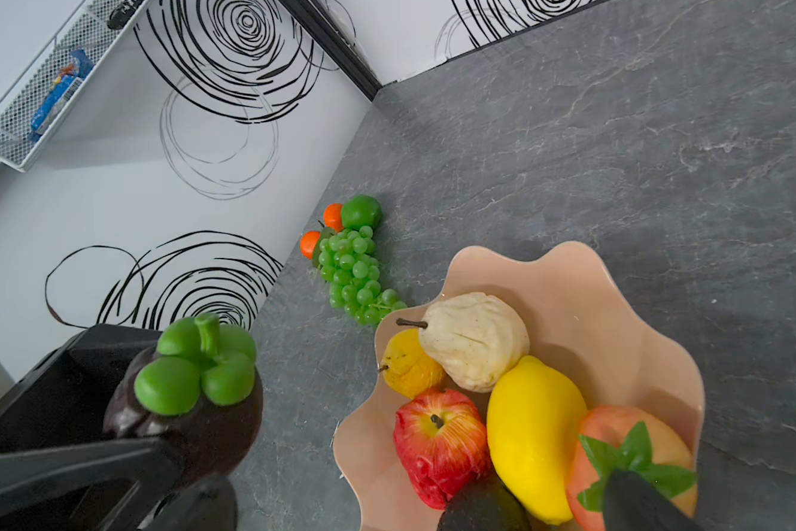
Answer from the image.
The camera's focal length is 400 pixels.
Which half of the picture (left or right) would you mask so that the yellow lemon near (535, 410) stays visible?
left
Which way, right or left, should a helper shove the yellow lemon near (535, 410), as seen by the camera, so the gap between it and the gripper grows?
right
